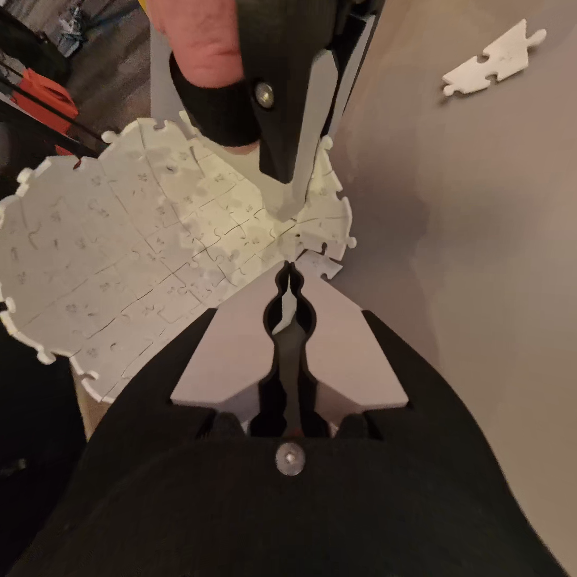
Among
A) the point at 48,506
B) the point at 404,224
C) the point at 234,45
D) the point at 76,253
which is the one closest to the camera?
the point at 234,45

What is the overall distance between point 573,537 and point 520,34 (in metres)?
0.231

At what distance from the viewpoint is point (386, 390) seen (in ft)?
0.219

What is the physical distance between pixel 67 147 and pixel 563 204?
739 mm

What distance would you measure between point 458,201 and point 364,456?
13.7 centimetres

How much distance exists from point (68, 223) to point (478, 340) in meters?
0.199

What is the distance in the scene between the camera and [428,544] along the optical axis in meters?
0.040

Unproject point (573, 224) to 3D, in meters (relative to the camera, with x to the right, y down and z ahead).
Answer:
(0.128, -0.029, 0.110)

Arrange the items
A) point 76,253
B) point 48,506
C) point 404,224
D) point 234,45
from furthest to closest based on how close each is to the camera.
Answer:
1. point 48,506
2. point 404,224
3. point 76,253
4. point 234,45

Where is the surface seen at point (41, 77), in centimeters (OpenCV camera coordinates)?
(-179.2, -153.9, 182.0)

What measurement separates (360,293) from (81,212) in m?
0.148

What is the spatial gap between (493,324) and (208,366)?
12.9 centimetres

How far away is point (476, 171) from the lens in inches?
5.13

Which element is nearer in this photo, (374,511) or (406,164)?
(374,511)

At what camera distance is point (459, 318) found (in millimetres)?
124

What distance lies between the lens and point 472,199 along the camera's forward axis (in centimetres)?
12.9

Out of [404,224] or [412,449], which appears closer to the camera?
[412,449]

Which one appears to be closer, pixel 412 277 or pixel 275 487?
pixel 275 487

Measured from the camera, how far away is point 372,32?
4.24 inches

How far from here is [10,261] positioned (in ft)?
0.303

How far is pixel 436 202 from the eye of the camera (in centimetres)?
13.7

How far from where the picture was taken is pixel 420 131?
14.6 cm

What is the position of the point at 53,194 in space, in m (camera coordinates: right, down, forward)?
(-0.098, -0.039, 0.105)
